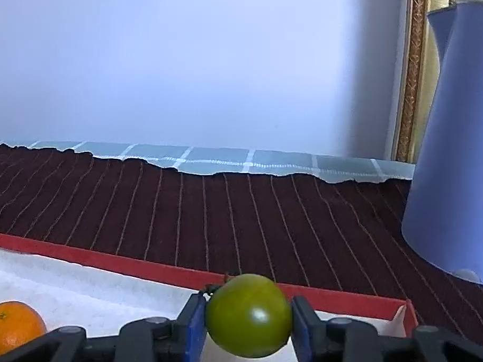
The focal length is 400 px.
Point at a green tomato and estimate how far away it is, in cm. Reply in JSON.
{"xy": [248, 314], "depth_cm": 12.7}
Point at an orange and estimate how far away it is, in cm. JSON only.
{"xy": [12, 323], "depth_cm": 18.2}
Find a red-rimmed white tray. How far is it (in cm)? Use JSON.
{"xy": [98, 292], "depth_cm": 24.7}
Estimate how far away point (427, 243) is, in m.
0.322
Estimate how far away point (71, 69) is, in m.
0.820
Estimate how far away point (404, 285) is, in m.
0.288
